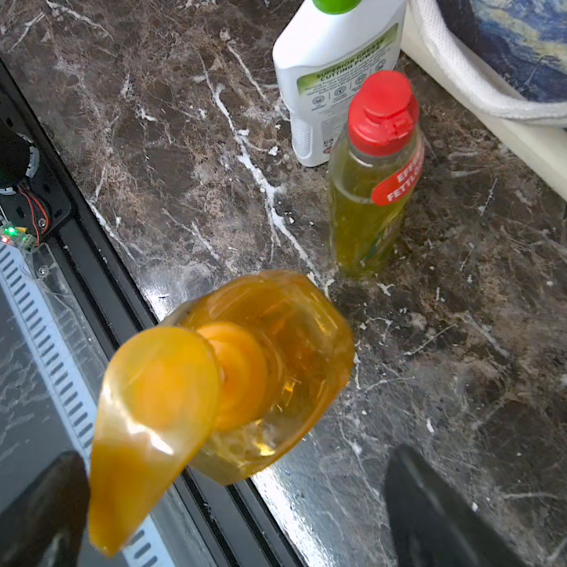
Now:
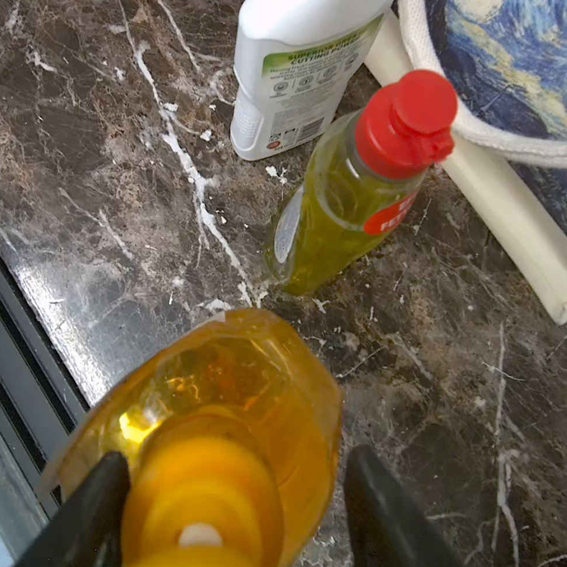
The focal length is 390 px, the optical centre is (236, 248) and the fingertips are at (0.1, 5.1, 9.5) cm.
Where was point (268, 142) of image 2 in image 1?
[324, 148]
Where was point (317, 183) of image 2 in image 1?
[333, 172]
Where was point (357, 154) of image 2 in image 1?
[351, 142]
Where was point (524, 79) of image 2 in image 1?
[554, 48]
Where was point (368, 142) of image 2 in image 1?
[354, 131]
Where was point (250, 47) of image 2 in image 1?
[284, 75]
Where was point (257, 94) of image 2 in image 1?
[300, 110]
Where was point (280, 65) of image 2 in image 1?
[311, 84]
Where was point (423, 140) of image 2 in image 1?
[385, 121]
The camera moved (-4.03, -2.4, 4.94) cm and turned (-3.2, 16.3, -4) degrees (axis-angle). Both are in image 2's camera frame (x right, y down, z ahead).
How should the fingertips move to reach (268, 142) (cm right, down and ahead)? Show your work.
Same point in image 1: (324, 148)
Lens distortion: small
With the camera's turn undone = (324, 148) rotated by (3.2, -16.3, 4) degrees = (220, 130)
Parallax in x = 220 - 268 = -48 px
Pixels from centre = 220 - 236 = -16 px
Depth = (focal length · move right - pixels from centre · move ahead) / parallax = (390 · (-4.03) - (-16) · 4.94) / (-48) = (-1571.7 - (-79.04)) / (-48) = -1492.66 / (-48) = 31.1 cm
Right of the camera ≈ 2.6 cm
Down from the camera ≈ -7.8 cm
Offset = (right, down, depth) - fingertips = (2.6, -7.8, 31.1) - (0.1, 5.1, 9.5) = (2.5, -12.9, 21.6) cm
Between the fingers? no
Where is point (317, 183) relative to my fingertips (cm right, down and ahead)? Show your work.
Same point in image 1: (333, 172)
Lens distortion: small
With the camera's turn undone = (333, 172) rotated by (3.2, -16.3, 4) degrees = (226, 155)
Parallax in x = 226 - 317 = -91 px
Pixels from centre = 226 - 236 = -10 px
Depth = (focal length · move right - pixels from centre · move ahead) / parallax = (390 · (-4.03) - (-10) · 4.94) / (-91) = (-1571.7 - (-49.4)) / (-91) = -1522.3 / (-91) = 16.7 cm
Right of the camera ≈ 3.5 cm
Down from the camera ≈ -2.6 cm
Offset = (right, down, depth) - fingertips = (3.5, -2.6, 16.7) - (0.1, 5.1, 9.5) = (3.4, -7.7, 7.2) cm
Between the fingers? no
